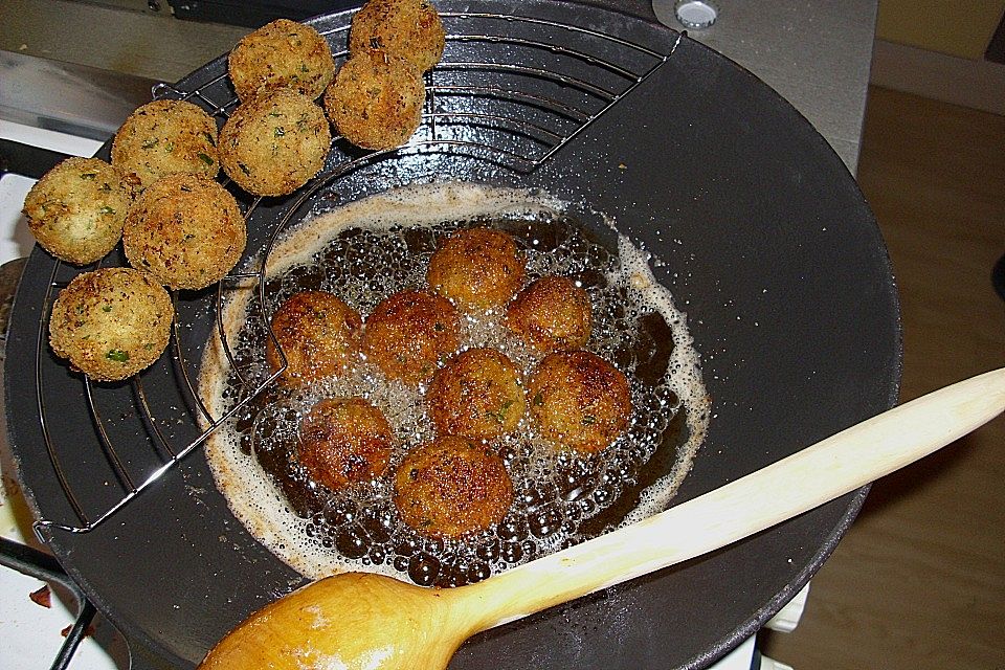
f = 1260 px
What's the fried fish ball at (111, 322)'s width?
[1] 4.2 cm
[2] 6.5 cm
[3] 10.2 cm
1
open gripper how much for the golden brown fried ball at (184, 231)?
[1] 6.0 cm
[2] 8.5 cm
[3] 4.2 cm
3
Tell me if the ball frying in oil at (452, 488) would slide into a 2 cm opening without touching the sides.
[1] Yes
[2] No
2
